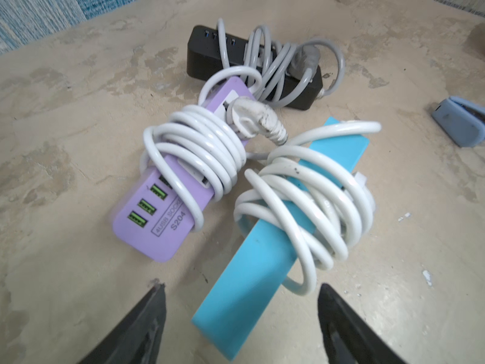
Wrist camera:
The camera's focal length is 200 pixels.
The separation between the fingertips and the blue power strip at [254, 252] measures 1.1 in.
